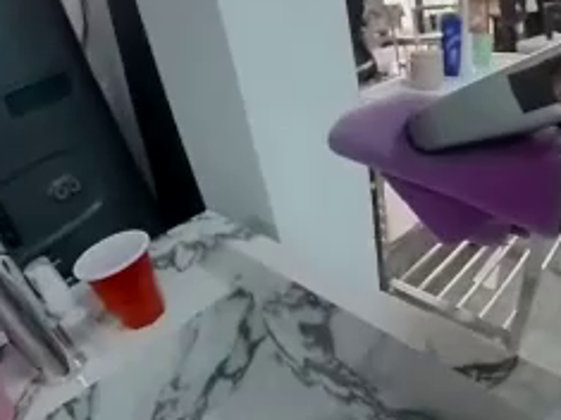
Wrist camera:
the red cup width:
5.5 cm
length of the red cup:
9.0 cm
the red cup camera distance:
29.1 cm
